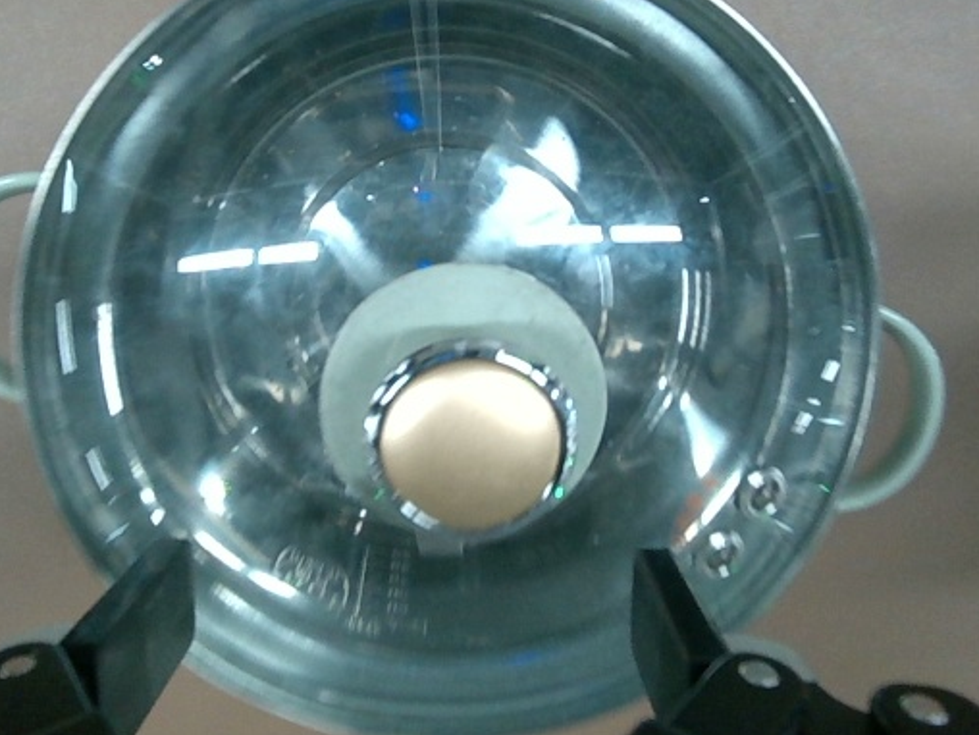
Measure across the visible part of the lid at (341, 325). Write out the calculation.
Real size: about 23.0 cm
Opposite edges: (22, 325), (873, 325)
Size in the image = 873 - 22 = 851 px
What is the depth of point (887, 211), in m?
0.34
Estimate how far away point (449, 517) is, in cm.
15.1
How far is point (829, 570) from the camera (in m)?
0.37
